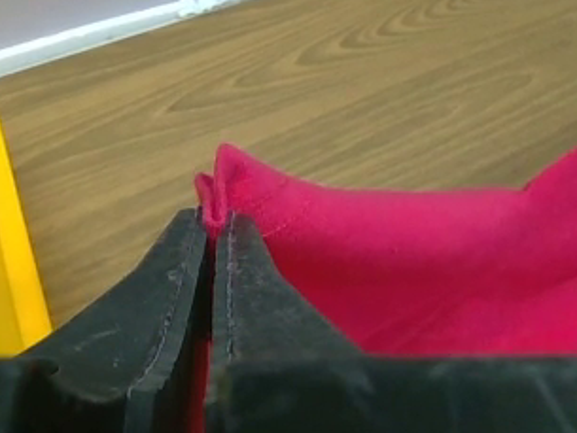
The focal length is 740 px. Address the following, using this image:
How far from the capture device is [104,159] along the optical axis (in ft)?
1.340

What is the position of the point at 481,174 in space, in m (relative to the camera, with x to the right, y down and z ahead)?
(0.112, -0.025, 0.440)

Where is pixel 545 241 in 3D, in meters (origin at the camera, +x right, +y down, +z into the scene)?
(0.119, 0.011, 0.353)

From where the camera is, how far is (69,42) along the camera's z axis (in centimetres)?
45.2

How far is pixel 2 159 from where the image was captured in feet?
1.080

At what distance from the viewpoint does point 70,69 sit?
43.9 centimetres

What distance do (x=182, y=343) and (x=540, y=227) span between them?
0.296 m

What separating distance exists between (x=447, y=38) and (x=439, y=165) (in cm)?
10.9

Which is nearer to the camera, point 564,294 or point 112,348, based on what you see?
point 112,348

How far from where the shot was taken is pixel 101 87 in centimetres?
43.4

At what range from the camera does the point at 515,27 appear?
0.513 metres

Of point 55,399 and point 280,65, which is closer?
point 55,399

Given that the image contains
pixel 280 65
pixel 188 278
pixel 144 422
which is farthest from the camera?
pixel 280 65

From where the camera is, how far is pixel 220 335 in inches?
3.41

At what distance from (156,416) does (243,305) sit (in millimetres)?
27

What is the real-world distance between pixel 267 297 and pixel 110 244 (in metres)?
0.297

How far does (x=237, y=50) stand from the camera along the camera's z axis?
46.7 cm

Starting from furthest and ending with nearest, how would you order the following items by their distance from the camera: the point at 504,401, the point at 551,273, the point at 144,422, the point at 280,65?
the point at 280,65 > the point at 551,273 > the point at 144,422 > the point at 504,401

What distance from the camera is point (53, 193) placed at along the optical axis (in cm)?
39.2

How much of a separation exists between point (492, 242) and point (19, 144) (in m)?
0.256

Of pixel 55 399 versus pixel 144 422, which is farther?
pixel 144 422

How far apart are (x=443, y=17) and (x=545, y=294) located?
228 mm

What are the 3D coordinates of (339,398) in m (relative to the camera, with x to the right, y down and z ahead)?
(0.002, 0.008, 0.034)
